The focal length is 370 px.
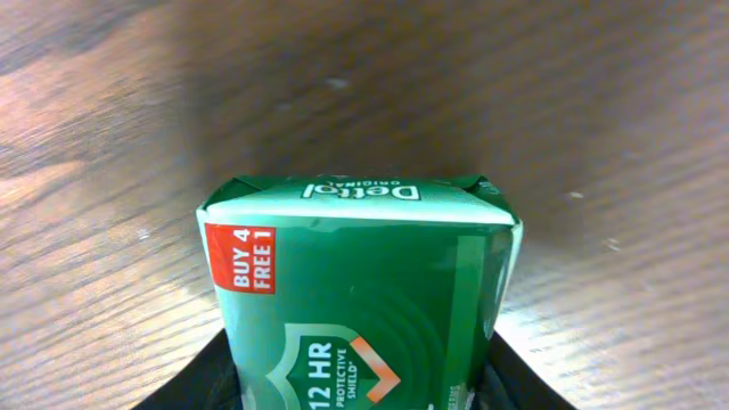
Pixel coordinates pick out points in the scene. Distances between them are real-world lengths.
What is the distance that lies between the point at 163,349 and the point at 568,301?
0.365 feet

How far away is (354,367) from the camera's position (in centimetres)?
6.5

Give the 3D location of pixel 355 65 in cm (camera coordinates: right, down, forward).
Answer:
(-0.1, -2.8, 7.5)

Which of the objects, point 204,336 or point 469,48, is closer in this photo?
point 469,48

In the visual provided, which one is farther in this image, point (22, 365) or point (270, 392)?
point (22, 365)

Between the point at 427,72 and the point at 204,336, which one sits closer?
the point at 427,72

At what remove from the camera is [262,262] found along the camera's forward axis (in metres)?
0.060

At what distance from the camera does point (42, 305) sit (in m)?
0.101

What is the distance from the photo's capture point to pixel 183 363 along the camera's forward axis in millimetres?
107

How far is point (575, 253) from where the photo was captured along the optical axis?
0.088 meters

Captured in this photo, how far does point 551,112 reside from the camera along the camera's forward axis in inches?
3.01

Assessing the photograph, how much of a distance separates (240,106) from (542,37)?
0.205 feet

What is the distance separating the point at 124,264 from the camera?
0.312ft

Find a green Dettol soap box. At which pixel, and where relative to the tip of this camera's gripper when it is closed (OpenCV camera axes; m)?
(365, 297), offset (0.001, -0.019, -0.033)

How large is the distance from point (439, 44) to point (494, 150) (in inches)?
0.99

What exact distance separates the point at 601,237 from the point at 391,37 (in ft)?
0.218

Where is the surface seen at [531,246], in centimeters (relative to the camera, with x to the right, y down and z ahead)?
(4.1, 1.0, 8.8)

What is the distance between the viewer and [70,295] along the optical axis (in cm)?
10.0
